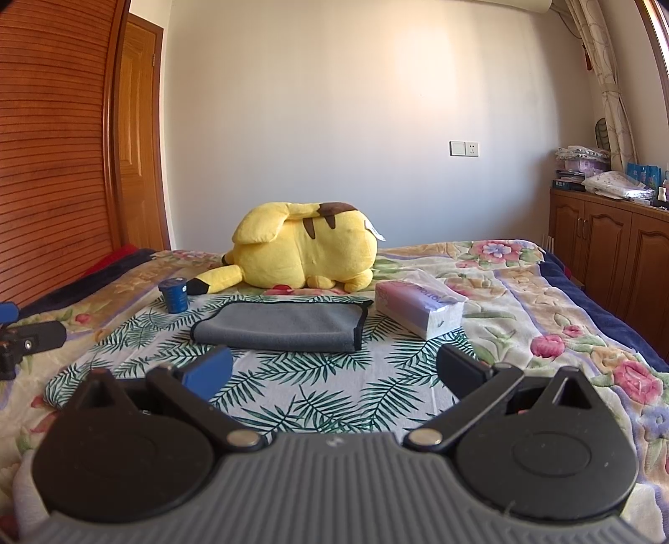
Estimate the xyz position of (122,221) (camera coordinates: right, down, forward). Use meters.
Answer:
(-0.749, -0.187, 0.887)

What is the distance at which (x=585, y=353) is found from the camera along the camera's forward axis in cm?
38.1

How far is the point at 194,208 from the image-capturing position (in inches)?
71.69

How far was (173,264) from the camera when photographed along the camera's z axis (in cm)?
91.5

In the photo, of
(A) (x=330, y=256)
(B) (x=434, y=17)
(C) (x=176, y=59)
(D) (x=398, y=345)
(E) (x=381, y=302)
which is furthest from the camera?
(C) (x=176, y=59)

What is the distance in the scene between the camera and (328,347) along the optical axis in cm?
44.5

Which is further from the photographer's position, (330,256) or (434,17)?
(434,17)

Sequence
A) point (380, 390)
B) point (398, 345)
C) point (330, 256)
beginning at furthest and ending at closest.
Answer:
point (330, 256), point (398, 345), point (380, 390)

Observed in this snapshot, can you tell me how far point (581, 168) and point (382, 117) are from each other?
1.123 m

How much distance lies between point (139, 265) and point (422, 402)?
0.931 metres

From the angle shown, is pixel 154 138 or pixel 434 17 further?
pixel 154 138

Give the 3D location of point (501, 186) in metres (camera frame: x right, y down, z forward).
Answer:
(0.932, -0.497, 1.521)

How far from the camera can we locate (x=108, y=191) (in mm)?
818

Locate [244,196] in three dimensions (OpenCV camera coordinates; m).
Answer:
(-0.549, -0.469, 1.754)

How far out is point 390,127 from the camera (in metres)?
1.524

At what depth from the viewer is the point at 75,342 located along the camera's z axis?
45.6cm

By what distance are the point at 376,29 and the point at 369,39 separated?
77 millimetres

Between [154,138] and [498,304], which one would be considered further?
[154,138]

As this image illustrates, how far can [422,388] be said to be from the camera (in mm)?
358

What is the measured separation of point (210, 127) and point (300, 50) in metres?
0.712

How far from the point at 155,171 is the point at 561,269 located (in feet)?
7.120

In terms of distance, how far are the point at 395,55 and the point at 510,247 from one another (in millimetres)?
1244

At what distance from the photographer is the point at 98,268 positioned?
76.8 centimetres
